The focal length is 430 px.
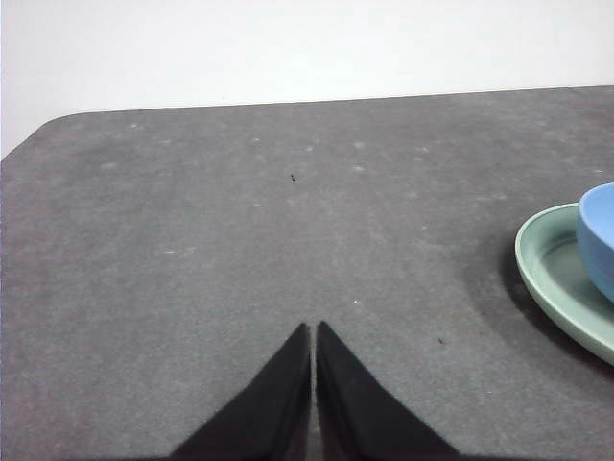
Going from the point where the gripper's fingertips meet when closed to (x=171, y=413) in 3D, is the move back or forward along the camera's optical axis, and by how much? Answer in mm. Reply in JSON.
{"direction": "forward", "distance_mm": 111}

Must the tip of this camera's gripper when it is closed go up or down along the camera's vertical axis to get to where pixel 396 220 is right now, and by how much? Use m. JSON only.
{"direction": "up", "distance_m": 0.039}

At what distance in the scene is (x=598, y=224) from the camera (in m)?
0.302

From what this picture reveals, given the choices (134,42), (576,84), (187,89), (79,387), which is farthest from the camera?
(576,84)

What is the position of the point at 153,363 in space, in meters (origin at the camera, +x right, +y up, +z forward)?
(-0.096, -0.079, 0.262)

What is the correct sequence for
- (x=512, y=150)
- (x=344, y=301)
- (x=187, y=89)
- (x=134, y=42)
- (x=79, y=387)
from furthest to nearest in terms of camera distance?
1. (x=187, y=89)
2. (x=134, y=42)
3. (x=512, y=150)
4. (x=344, y=301)
5. (x=79, y=387)

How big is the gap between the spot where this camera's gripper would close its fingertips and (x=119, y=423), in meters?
0.165

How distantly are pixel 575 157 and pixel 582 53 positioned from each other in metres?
0.329

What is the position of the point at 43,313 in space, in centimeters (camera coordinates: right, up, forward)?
(-18.5, -5.6, 29.9)

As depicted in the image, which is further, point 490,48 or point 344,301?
point 490,48

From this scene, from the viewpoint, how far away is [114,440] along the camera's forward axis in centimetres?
22.2

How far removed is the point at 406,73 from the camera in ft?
2.296

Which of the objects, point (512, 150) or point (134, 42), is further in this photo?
point (134, 42)

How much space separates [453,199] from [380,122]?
0.231 m

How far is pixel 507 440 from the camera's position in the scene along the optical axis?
0.722ft

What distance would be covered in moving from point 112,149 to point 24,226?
0.178m

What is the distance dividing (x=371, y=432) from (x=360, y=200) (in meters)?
0.366

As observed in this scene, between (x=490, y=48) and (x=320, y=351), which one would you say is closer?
(x=320, y=351)

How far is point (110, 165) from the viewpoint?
504mm

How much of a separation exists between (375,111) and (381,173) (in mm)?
213

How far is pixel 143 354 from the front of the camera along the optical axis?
0.268m

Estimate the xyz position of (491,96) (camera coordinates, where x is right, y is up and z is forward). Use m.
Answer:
(0.290, 0.220, 0.715)

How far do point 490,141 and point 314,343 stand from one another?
432mm

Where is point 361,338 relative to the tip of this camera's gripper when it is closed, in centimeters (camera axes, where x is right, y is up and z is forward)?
(2.9, -3.9, 15.4)

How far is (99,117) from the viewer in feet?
2.127

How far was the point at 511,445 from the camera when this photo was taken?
0.716 ft

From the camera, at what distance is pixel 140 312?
30.0cm
